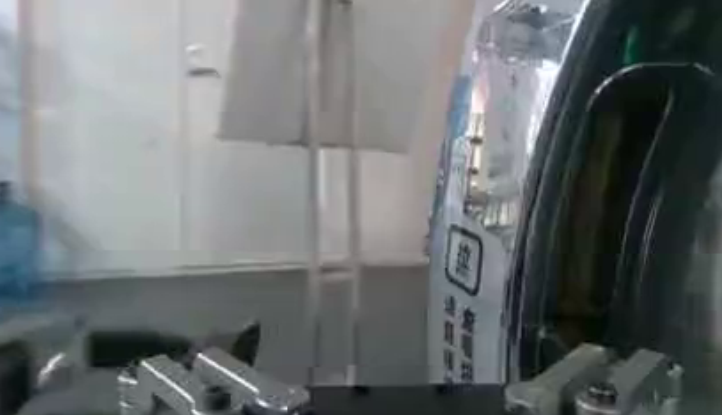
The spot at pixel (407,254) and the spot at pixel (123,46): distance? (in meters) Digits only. 2.123
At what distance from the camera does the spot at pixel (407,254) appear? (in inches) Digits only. 147.1
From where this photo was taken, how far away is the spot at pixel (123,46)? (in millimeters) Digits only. 3448
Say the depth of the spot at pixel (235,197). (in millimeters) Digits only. 3615
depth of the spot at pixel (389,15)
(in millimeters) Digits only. 1531
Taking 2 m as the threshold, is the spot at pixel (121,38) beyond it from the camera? yes
